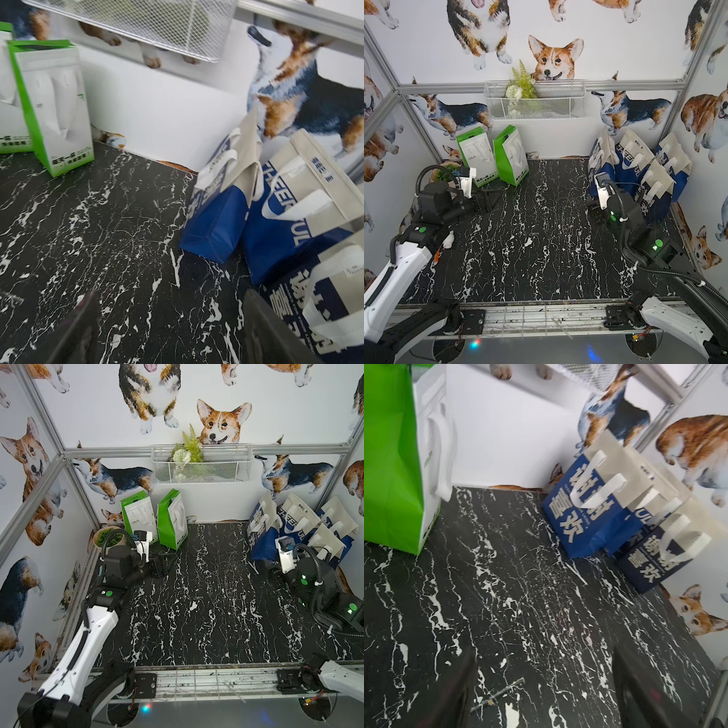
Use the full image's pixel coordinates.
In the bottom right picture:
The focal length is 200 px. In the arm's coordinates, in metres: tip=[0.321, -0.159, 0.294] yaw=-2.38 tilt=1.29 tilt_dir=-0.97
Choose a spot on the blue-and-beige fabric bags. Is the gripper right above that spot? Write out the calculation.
Blue-and-beige fabric bags: at (588, 521)
Where the gripper would land: (445, 720)
Offset right in the picture ≈ 0.206 m
Offset up in the picture ≈ 0.368 m
Picture right, in the arm's axes = (cos(yaw), sin(yaw)) = (cos(-2.38), sin(-2.38)) = (-0.724, -0.690)
Picture up, in the arm's axes = (-sin(yaw), cos(yaw)) = (0.690, -0.724)
Move = offset right · picture right + offset up · picture up = 0.206 · (-0.724, -0.690) + 0.368 · (0.690, -0.724) = (0.105, -0.409) m
Goal = tip + move = (0.321, -0.159) + (0.105, -0.409) = (0.426, -0.568) m
Distance to move = √(0.105² + (-0.409)²) = 0.422 m
Lined up (within 0.02 m)? 0.422 ≥ 0.02, so no
